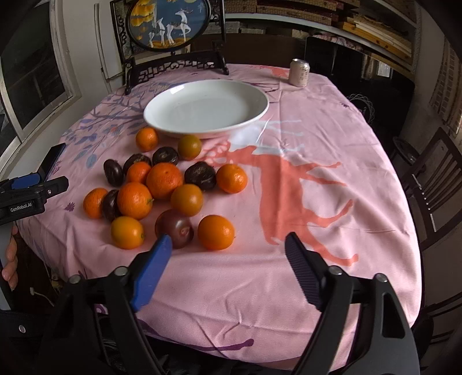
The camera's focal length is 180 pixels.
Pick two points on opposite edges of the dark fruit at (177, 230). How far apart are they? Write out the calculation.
Real size ≈ 4.1 cm
Edge pixels: (156, 219), (192, 239)
Size in the image = sqrt((192 - 156)^2 + (239 - 219)^2) = 41 px
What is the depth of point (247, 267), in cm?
15.8
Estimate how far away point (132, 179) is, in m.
0.20
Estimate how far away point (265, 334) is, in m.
0.12
